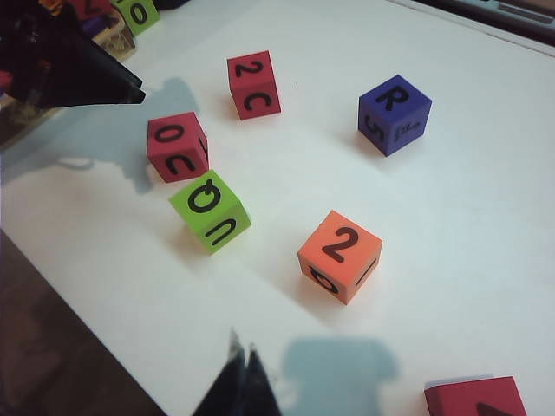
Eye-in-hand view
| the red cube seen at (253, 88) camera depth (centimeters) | 43.8 |
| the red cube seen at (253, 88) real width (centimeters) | 4.9 |
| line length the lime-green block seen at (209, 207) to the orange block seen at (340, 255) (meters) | 0.127 |
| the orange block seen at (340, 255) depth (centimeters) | 32.1 |
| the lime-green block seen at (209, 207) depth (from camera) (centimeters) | 36.2 |
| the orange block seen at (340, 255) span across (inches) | 2.4 |
